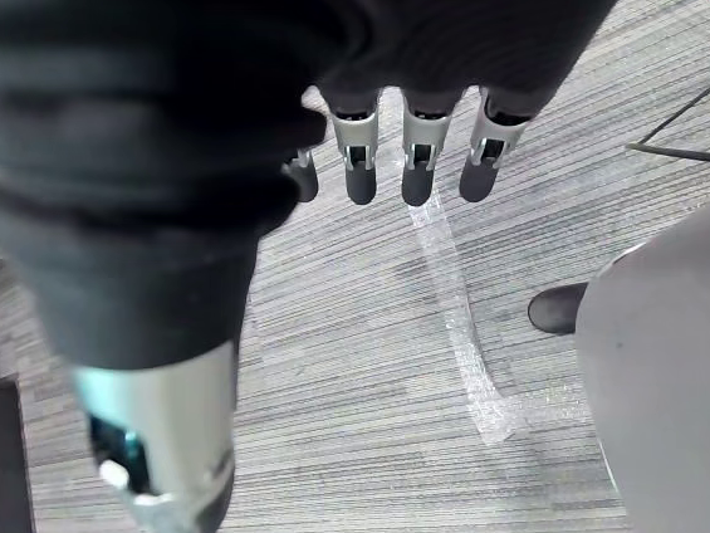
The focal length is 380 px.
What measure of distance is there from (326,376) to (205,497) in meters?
0.669

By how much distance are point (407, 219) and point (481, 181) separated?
51.5 centimetres

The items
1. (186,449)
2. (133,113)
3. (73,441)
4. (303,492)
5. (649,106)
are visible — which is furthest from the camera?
(73,441)

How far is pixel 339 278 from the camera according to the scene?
0.719 m

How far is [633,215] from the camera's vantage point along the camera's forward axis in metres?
0.537

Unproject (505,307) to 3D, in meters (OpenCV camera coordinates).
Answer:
(0.238, 0.064, 0.600)

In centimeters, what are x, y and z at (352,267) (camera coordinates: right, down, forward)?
(-0.5, 0.1, 71.0)

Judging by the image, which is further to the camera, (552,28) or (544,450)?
(544,450)

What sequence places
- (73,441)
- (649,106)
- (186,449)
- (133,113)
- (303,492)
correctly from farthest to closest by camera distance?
(73,441) > (303,492) > (649,106) > (186,449) > (133,113)

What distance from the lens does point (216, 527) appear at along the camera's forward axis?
78 mm

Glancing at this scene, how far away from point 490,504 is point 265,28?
27.85 inches

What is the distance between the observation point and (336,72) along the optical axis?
68 mm

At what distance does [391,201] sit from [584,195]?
29.9 cm

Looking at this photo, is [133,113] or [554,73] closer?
[133,113]

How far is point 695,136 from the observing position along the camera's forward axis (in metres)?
0.509

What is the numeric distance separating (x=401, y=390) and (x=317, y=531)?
0.322 m

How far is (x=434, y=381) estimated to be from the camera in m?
0.637

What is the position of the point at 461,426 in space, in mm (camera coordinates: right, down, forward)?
(173, 260, 615)

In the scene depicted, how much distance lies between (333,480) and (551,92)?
2.470ft

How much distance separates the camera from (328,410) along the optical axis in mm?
712

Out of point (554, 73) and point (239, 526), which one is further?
point (239, 526)

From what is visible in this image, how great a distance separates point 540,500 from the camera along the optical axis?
559 millimetres

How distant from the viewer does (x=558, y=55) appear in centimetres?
7.7
